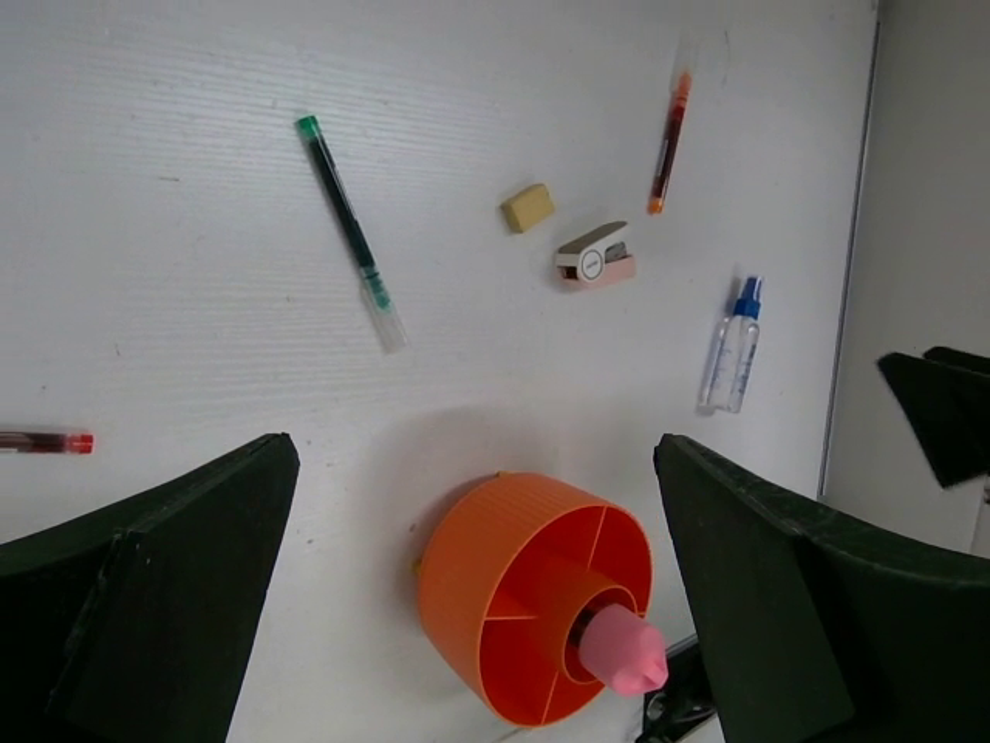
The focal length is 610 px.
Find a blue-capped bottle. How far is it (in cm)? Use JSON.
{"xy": [727, 380], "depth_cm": 59.0}
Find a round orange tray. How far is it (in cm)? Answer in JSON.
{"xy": [537, 571], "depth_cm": 37.3}
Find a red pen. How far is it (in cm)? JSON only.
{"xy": [16, 441], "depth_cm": 27.4}
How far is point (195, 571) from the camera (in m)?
0.101
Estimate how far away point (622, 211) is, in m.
0.477
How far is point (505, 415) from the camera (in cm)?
44.3
